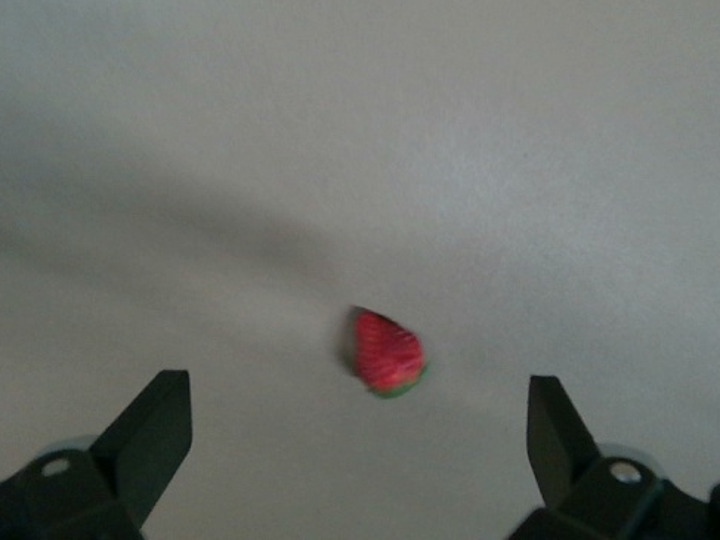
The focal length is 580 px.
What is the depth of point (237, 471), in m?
0.26
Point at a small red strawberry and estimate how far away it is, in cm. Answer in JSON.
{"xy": [389, 351], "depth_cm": 26.3}
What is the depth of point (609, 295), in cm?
28.7
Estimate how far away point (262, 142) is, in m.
0.24
